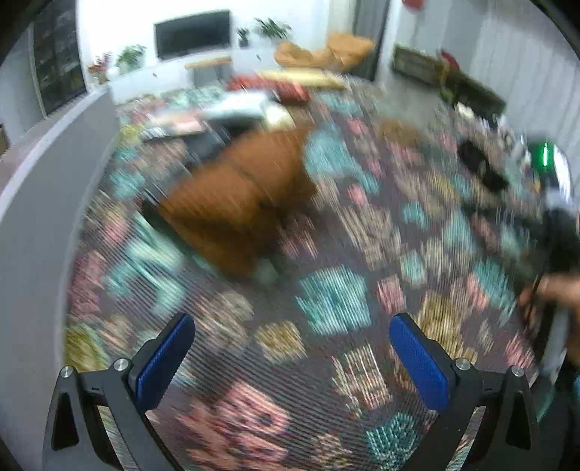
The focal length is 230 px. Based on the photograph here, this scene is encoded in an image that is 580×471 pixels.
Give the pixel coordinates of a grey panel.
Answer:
(33, 223)

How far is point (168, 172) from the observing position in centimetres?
22.2

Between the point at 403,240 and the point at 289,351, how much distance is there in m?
0.132

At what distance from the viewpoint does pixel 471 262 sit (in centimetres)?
17.3

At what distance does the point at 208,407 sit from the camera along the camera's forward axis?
9.7 cm

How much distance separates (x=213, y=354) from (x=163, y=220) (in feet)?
0.343

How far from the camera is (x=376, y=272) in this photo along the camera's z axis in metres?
0.161

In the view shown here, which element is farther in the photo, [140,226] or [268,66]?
[268,66]

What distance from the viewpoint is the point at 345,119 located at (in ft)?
1.086

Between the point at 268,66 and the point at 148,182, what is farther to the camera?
the point at 268,66

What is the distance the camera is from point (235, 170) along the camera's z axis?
143 mm

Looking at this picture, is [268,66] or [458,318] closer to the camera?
[458,318]

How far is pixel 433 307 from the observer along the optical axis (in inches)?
5.67

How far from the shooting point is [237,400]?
4.02 inches

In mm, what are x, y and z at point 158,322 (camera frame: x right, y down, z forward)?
(-87, 56, 126)

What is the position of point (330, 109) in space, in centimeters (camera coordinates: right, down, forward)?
(6.9, -22.0, 35.3)

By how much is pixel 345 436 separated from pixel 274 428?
41mm

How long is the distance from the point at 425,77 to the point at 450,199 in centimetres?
16.5
